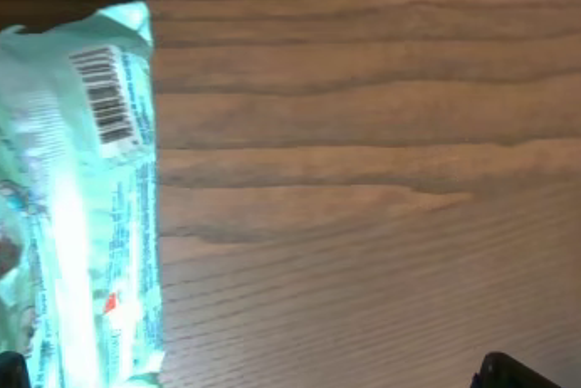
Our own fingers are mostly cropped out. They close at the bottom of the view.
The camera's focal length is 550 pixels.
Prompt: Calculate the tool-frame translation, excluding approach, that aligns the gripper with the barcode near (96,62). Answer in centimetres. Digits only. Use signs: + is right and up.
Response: -3.6, 4.2

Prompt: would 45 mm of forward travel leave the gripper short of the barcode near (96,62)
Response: yep

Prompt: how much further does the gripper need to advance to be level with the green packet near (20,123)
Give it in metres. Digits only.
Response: 0.041

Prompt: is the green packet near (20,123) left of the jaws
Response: yep

